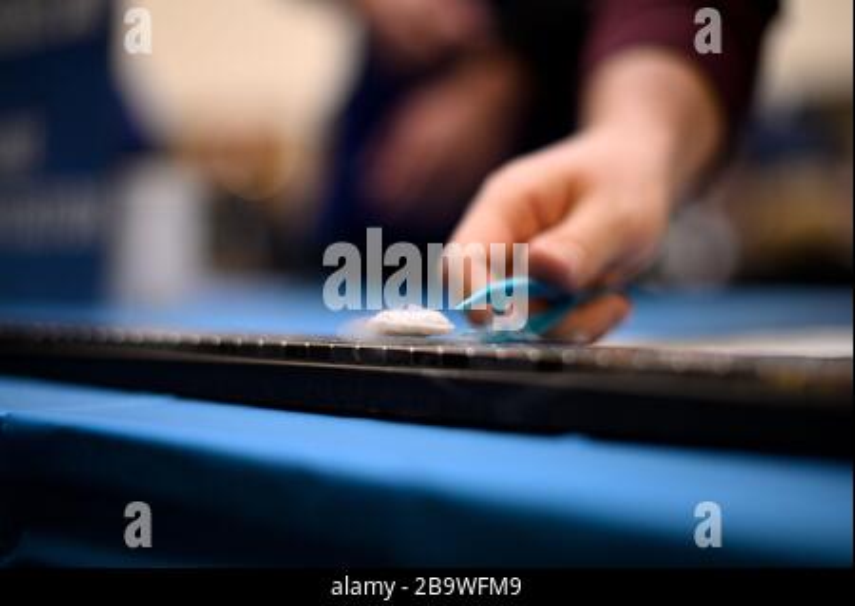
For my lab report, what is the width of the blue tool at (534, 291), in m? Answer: 0.024 meters.
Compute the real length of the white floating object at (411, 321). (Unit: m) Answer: 0.033 meters.
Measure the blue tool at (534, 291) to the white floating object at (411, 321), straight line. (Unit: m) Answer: 0.069 meters.
